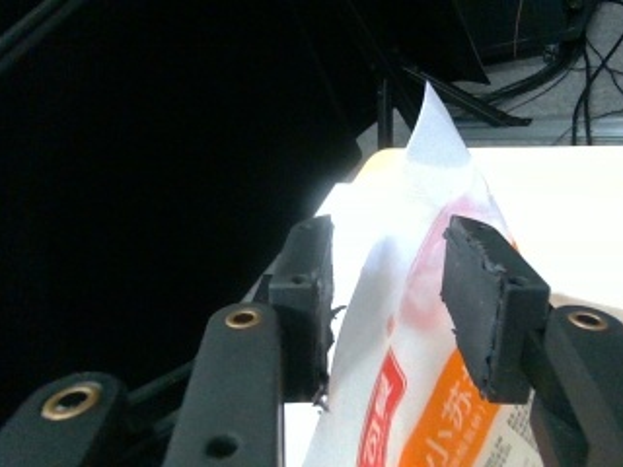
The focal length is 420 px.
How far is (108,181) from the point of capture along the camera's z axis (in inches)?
38.55

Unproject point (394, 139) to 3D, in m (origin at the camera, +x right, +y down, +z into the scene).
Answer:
(0.307, -0.349, 1.543)

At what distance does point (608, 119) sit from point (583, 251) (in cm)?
110.2

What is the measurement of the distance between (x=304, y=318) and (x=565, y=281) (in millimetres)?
290

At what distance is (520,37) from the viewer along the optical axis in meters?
1.40

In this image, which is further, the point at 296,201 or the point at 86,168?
the point at 296,201

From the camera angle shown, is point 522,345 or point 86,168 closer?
point 522,345

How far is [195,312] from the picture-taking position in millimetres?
1167

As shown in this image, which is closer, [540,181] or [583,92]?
[540,181]

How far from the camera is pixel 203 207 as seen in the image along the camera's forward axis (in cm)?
113.1

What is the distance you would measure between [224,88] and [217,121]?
0.09m

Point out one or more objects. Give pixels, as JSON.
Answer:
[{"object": "bag", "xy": [402, 388]}]

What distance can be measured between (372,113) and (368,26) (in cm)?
29.1

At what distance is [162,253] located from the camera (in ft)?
3.56

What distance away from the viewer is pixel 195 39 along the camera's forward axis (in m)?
1.04

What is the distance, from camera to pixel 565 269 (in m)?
0.30

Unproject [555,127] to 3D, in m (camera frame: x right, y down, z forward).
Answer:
(0.748, -0.325, 1.230)

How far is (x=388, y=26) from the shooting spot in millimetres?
1345
